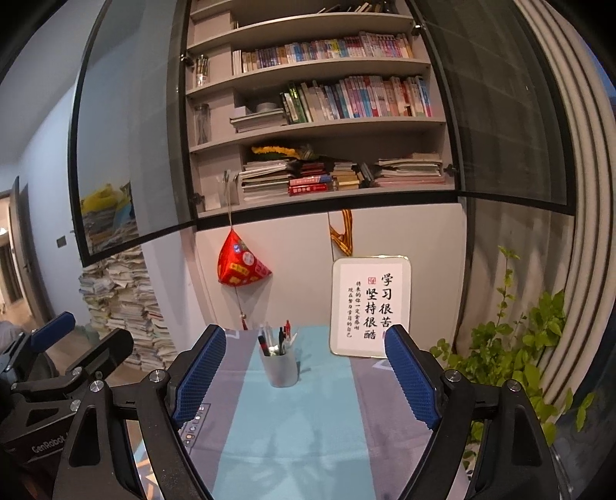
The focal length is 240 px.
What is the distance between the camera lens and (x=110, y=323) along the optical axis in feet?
3.712

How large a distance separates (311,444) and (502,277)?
0.806 metres

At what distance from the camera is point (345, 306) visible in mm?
560

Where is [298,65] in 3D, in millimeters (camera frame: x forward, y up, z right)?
(665, 747, -31)

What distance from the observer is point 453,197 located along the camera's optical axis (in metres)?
0.760

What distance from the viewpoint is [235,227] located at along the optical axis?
83.1 centimetres

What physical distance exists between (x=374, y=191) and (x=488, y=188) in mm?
418

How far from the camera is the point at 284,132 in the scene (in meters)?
0.776

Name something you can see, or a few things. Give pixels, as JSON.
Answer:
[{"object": "leafy plant", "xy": [519, 339]}]

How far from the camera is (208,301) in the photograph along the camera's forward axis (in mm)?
938

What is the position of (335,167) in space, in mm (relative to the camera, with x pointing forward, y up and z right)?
(918, 393, 120)

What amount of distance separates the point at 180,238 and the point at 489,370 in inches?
43.72

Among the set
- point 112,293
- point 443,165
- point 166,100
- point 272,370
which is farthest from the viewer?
point 112,293

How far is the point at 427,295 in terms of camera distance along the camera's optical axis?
86.4cm

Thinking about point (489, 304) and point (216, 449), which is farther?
point (489, 304)

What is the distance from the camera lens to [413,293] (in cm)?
86.4

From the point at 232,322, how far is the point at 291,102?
966mm

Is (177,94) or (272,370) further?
(177,94)
